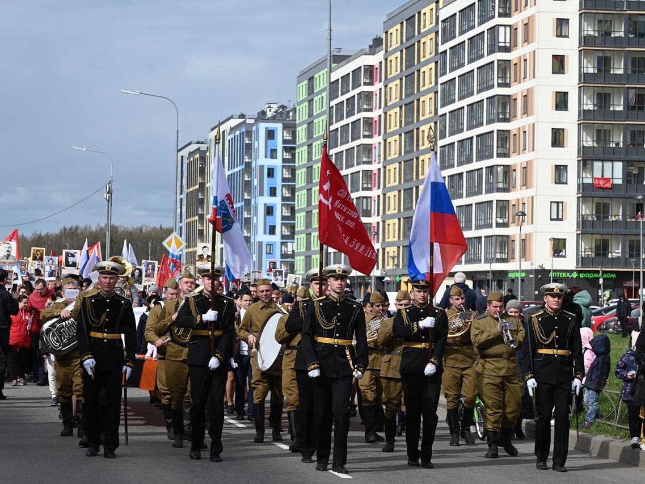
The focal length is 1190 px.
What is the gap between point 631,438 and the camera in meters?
14.2

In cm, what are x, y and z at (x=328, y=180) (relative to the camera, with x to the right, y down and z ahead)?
(8, -80, 1545)

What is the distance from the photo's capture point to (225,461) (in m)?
12.6

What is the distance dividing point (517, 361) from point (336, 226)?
2.94m

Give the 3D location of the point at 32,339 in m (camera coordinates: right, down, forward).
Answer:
(-5.81, 1.95, 23.82)

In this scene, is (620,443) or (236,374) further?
(236,374)

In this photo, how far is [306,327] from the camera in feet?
40.2

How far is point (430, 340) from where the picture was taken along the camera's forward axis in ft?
42.1

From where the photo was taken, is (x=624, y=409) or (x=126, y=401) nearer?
(x=126, y=401)

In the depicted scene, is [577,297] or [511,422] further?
[577,297]

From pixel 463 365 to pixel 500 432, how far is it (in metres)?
1.58

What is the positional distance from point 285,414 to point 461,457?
5.71 meters

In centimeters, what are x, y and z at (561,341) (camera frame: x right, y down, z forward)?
(258, 107, 1281)

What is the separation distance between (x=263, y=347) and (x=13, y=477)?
4553mm

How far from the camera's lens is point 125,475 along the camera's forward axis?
11197 millimetres

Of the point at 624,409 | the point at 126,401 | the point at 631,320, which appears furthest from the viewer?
the point at 631,320

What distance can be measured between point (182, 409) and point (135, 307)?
736cm

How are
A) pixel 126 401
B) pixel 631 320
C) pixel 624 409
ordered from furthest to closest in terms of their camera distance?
1. pixel 631 320
2. pixel 624 409
3. pixel 126 401

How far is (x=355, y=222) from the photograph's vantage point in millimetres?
15601

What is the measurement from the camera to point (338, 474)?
11.7 metres

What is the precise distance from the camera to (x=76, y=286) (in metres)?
16.4

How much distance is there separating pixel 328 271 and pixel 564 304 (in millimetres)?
2677

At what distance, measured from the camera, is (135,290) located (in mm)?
29769
